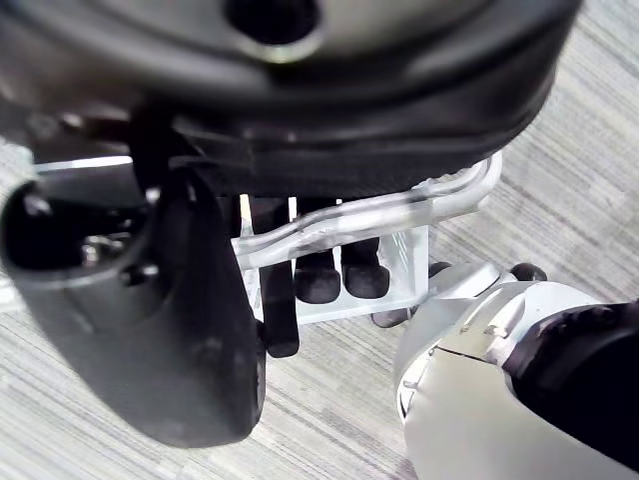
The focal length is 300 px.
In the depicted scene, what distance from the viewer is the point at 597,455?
0.095 m

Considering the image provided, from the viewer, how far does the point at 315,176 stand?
60 mm

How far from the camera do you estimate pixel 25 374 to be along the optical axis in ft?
2.688

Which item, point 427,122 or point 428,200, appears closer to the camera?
point 427,122

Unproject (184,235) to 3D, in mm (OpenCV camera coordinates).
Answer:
(-23, -1, 48)

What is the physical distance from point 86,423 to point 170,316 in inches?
42.60

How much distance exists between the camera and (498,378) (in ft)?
0.486

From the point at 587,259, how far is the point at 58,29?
0.792 metres

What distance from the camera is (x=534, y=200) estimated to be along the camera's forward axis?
592mm

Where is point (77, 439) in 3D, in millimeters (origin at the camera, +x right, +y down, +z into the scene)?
(-686, 539, 821)

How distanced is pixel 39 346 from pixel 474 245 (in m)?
1.104

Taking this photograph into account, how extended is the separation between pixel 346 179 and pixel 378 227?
0.036 metres

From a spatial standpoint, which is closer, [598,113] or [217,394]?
[217,394]

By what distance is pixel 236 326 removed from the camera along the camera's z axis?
0.064 m

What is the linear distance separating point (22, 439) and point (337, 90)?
1.397 meters

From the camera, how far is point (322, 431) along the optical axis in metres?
0.752

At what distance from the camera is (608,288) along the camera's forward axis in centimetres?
60.2

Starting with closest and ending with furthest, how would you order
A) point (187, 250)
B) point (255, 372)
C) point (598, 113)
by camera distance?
point (187, 250)
point (255, 372)
point (598, 113)

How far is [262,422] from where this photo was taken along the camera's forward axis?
2.531ft

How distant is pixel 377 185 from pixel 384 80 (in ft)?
0.093

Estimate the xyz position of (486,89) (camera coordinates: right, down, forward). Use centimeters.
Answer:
(2.5, -2.4, 4.7)

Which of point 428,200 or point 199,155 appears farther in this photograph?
point 428,200

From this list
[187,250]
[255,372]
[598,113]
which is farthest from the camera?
[598,113]
